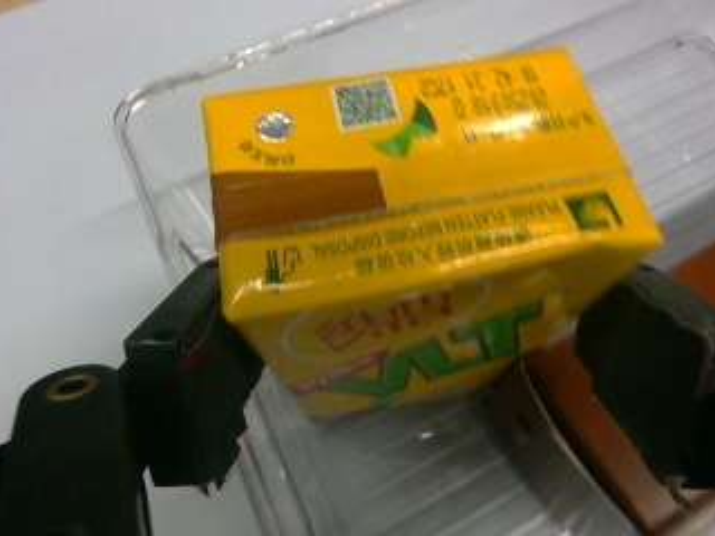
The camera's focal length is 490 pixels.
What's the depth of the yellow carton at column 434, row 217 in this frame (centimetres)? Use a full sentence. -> Relative to the camera, the yellow carton at column 434, row 217 sits at a depth of 6.9cm.
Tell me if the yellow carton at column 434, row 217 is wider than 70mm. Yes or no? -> No.
